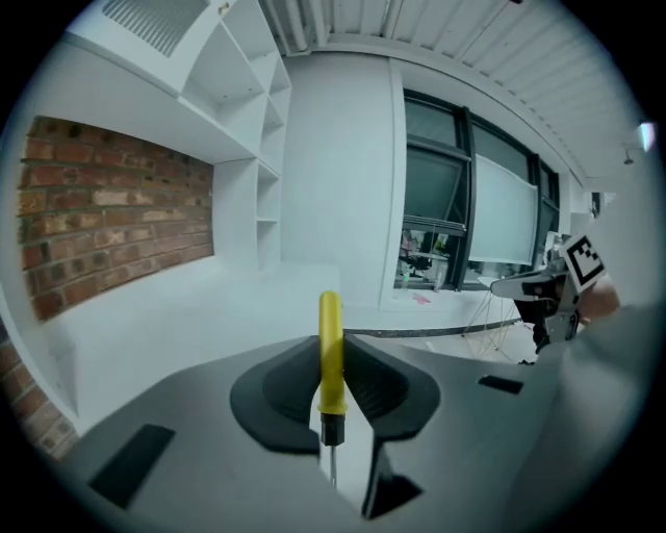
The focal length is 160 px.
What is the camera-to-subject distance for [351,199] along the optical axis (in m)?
1.07

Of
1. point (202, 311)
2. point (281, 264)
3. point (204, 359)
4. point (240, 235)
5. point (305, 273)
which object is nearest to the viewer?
point (204, 359)

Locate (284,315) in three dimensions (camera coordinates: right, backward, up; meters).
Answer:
(-0.118, -0.376, -0.137)

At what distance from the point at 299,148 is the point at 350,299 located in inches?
47.92

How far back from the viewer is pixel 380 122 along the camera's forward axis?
931 mm

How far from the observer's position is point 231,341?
0.847 ft

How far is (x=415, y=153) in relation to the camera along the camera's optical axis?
1282mm

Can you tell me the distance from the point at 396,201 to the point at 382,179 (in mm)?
193

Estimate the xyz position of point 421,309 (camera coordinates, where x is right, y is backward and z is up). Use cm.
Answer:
(78.3, -121.9, -41.7)

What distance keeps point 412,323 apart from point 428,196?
128.6cm

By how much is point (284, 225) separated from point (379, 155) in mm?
867

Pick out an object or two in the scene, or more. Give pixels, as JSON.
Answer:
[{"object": "screwdriver", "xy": [331, 354]}]

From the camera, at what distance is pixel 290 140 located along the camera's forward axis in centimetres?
96.0

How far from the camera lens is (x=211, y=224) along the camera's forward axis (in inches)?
26.21

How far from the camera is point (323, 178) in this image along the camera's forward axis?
3.389 ft

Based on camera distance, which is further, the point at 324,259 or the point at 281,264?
the point at 324,259

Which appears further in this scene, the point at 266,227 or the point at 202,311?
the point at 266,227

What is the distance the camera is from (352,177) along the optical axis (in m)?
1.03
